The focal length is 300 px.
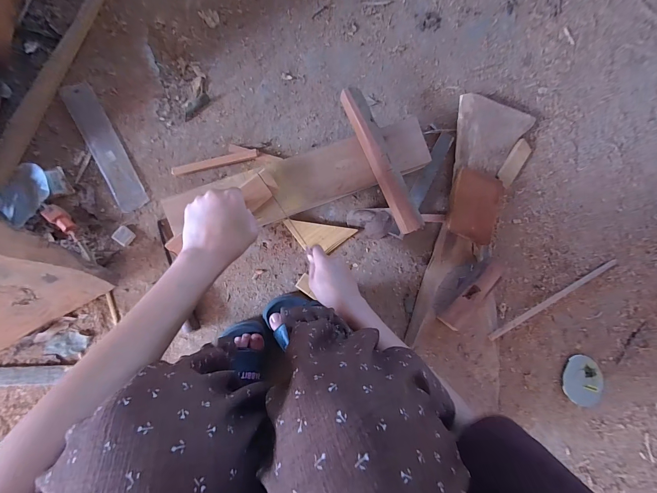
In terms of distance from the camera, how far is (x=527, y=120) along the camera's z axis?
68.6 centimetres

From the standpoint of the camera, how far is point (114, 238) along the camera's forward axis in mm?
579

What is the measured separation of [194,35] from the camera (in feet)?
2.094

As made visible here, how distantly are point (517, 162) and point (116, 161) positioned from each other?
2.812 feet

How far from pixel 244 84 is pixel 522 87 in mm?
659

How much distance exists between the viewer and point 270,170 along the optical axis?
1.814 feet

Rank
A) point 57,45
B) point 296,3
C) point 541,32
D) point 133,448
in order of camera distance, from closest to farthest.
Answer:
1. point 133,448
2. point 57,45
3. point 296,3
4. point 541,32

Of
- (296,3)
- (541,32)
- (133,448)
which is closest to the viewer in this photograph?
(133,448)

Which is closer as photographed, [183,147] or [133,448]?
[133,448]

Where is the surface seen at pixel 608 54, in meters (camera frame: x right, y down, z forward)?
(0.709, -0.485, 0.755)

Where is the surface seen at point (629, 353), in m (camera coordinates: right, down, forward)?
(0.734, 0.260, 0.727)

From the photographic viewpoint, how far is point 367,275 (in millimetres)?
650

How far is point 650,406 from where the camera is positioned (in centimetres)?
74.0

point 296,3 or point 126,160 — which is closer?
point 126,160

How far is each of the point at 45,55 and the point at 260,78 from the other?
40.2cm

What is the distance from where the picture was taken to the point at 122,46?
1.961 feet

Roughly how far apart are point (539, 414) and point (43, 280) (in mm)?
1020

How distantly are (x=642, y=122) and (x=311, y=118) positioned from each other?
83.3cm

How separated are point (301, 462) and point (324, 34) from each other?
790 millimetres

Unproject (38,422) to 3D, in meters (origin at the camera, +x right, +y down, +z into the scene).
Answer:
(-0.198, 0.120, 0.204)

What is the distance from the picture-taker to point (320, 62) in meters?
0.674

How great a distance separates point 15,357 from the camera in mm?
545

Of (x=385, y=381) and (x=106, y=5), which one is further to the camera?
(x=106, y=5)
